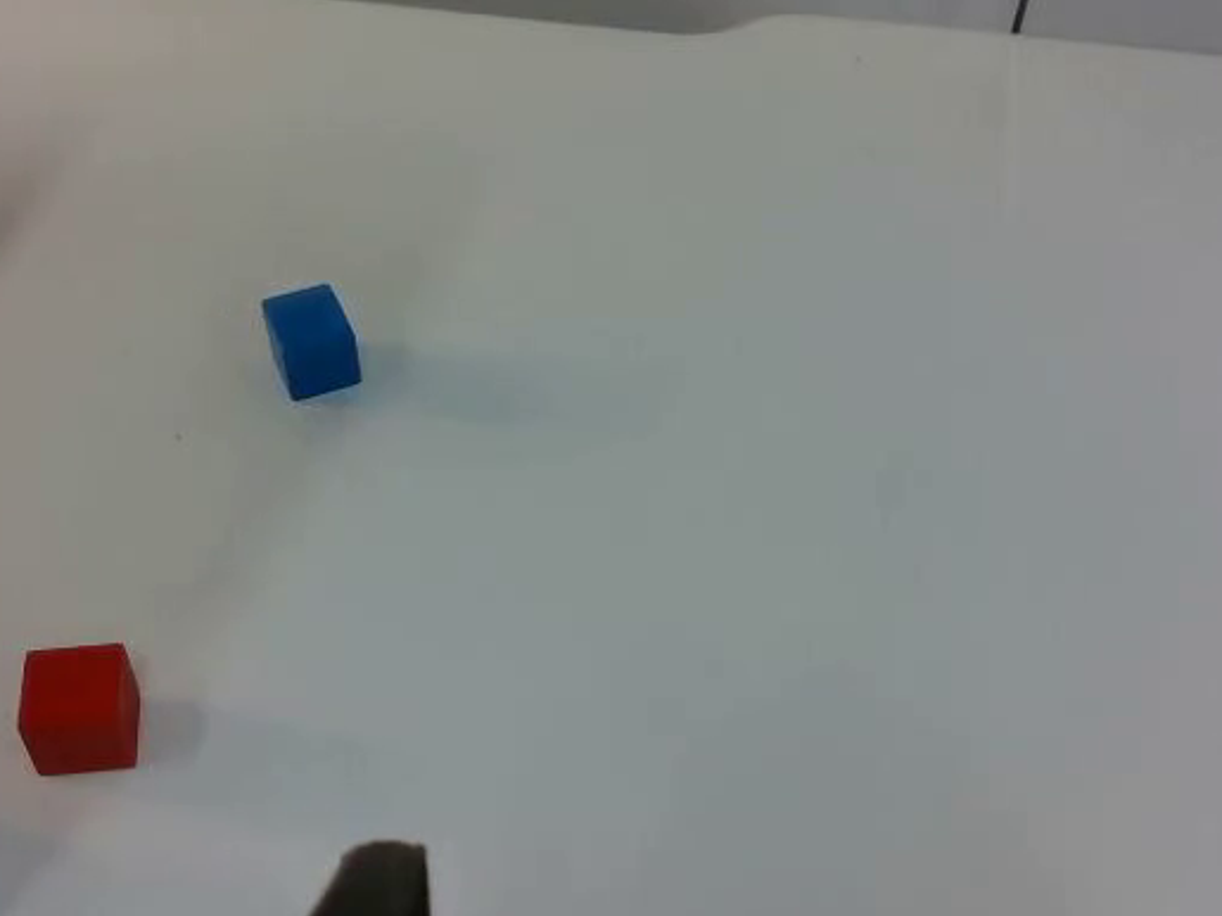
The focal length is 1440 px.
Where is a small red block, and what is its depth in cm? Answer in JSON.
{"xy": [79, 710], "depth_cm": 42.7}
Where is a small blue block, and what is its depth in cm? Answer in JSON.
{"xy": [307, 340], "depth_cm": 53.3}
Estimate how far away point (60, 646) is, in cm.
48.0
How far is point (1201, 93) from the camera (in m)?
0.673
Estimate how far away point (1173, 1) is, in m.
0.695
